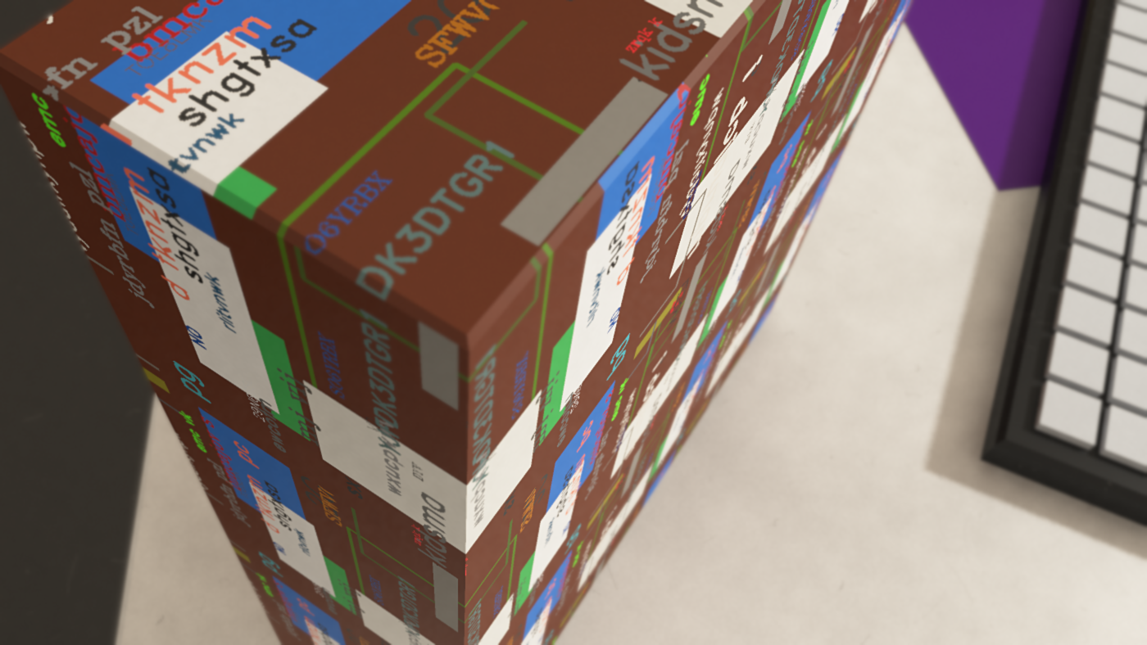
**Calculate the distance from the spot at pixel column 728, row 636 to the spot at pixel column 753, row 281.
A. 279 millimeters B. 99 millimeters C. 166 millimeters D. 59 millimeters**
B.

**Taking 60 millimeters as the threshold, is the spot at pixel column 543, row 191 beyond it from the camera?
A. Yes B. No**
A.

**How far away does the spot at pixel column 728, row 636 sit from the point where this was shot?
A. 274 millimeters B. 172 millimeters**
A.

**the depth at the spot at pixel column 753, row 281?
A. 25 millimeters B. 53 millimeters C. 113 millimeters D. 240 millimeters**
D.

**which is nearer, the spot at pixel column 260, row 582 or the spot at pixel column 901, row 297
A. the spot at pixel column 260, row 582 B. the spot at pixel column 901, row 297**
A.

